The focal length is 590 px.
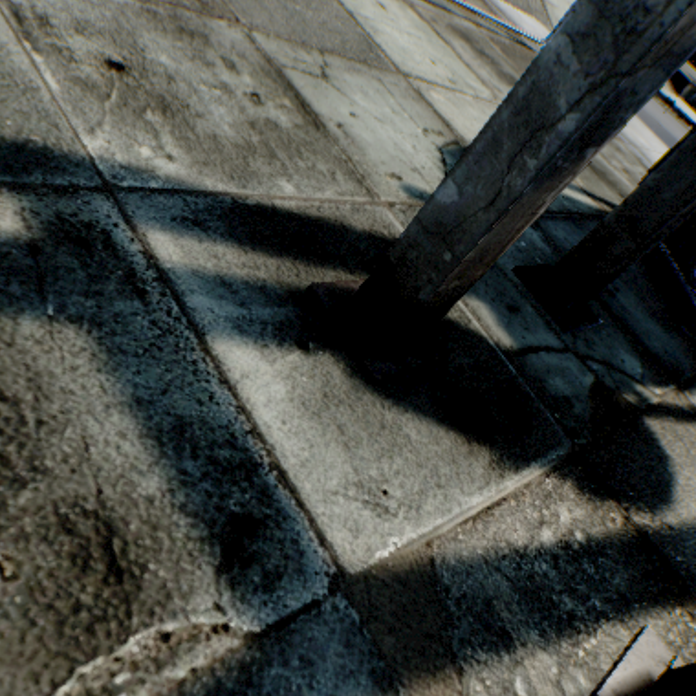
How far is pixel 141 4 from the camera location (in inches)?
159

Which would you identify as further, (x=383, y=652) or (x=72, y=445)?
(x=383, y=652)

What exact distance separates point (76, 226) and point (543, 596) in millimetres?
2472

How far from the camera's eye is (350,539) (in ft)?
6.83

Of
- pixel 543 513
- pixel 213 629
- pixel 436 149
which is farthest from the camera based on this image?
pixel 436 149

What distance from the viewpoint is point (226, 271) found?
2.71 meters

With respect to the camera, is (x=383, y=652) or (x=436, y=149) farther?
(x=436, y=149)

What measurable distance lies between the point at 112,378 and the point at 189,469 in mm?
423

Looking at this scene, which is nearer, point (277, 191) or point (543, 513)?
point (543, 513)

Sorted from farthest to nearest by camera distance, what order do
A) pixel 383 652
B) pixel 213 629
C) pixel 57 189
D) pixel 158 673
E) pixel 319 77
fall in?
1. pixel 319 77
2. pixel 57 189
3. pixel 383 652
4. pixel 213 629
5. pixel 158 673

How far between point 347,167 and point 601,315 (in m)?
2.40

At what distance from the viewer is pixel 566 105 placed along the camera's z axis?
224 cm

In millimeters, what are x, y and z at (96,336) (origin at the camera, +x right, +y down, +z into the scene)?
(-908, -37, 2061)

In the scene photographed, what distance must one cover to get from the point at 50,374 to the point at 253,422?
73cm

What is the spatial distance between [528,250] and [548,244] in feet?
1.50

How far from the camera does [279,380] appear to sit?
243 centimetres

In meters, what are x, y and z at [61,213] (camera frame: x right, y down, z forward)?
(-1.16, -0.53, 2.38)

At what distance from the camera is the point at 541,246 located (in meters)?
5.26

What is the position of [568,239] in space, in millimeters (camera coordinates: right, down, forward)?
(2004, -954, 5802)

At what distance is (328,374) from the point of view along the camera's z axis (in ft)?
8.63

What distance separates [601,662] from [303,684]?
1.44 m

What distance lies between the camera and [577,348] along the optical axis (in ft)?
14.1

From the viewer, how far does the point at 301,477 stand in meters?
2.15
